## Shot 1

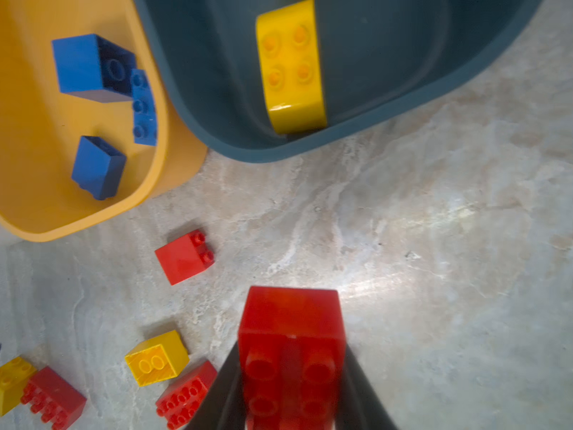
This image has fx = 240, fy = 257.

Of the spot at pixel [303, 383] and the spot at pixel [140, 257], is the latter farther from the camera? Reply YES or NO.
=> YES.
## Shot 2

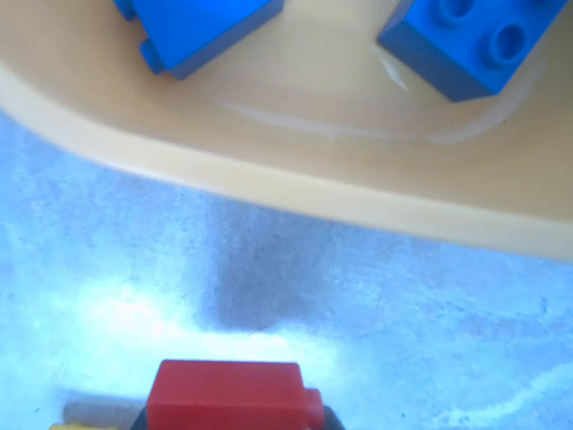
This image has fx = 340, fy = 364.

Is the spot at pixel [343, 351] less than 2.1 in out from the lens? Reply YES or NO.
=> NO.
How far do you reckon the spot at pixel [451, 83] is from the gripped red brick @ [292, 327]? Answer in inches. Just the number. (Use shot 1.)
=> 4.0
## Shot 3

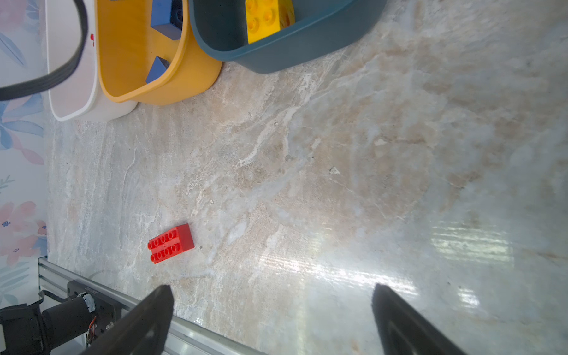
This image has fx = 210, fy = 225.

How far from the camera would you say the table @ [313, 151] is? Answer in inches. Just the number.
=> 8.0
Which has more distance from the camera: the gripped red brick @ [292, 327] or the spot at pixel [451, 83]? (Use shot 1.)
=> spot at pixel [451, 83]
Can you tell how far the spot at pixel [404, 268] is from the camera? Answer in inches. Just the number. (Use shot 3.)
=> 6.8
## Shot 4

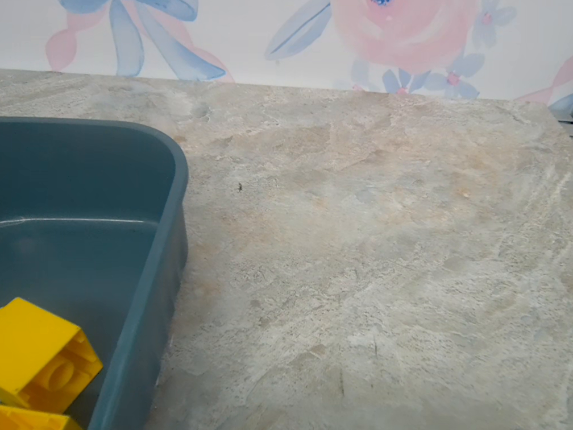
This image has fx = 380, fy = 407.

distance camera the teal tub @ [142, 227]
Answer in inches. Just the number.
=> 10.2
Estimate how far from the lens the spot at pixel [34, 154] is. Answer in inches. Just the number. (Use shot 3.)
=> 20.8
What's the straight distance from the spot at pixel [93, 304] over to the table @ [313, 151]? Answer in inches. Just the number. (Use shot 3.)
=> 19.1
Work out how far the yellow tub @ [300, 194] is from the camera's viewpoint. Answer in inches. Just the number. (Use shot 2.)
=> 2.1
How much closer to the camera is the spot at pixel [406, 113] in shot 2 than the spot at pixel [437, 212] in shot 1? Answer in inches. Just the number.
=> 1.7
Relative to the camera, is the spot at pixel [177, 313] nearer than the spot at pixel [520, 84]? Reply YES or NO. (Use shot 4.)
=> YES.
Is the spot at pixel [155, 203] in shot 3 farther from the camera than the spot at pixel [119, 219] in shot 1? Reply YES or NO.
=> YES.
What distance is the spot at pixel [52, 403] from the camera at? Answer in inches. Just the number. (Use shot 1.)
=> 10.8
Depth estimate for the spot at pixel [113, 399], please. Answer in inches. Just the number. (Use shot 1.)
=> 11.0
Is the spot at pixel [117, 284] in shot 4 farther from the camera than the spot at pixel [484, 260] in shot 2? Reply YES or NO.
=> YES.
